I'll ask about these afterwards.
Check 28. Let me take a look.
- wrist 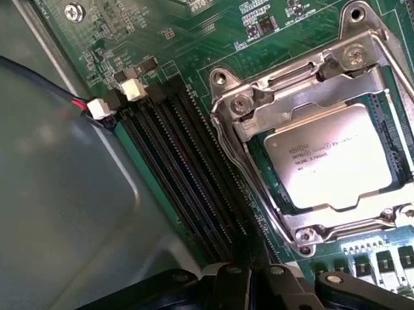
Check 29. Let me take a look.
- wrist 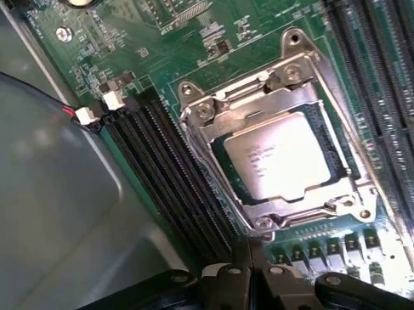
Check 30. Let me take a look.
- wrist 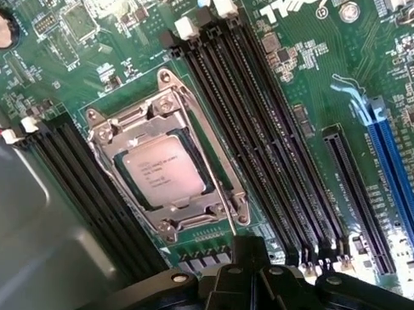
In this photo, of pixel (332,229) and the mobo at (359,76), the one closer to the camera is the mobo at (359,76).
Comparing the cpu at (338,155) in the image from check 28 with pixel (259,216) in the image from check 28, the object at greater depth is pixel (259,216) in the image from check 28.
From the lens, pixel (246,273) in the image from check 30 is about 107 millimeters away.
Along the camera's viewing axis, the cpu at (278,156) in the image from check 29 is 160 millimeters out.
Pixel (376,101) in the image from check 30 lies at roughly 147 millimeters from the camera.
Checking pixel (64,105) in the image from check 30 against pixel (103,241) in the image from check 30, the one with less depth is pixel (64,105) in the image from check 30.
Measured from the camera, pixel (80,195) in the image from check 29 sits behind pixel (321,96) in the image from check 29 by 30 millimeters.
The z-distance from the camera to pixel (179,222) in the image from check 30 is 216 millimeters.
